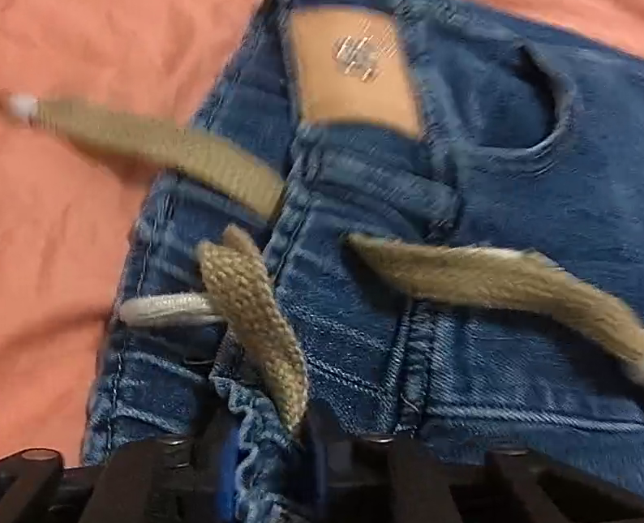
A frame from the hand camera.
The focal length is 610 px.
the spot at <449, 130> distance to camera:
8.5 in.
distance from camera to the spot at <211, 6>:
9.5 in.
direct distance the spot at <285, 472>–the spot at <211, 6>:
7.8 in.
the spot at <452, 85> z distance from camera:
9.3 in.
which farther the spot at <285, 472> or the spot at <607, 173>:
The spot at <607, 173>.
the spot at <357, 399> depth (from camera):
6.0 in.
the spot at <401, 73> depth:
9.1 in.
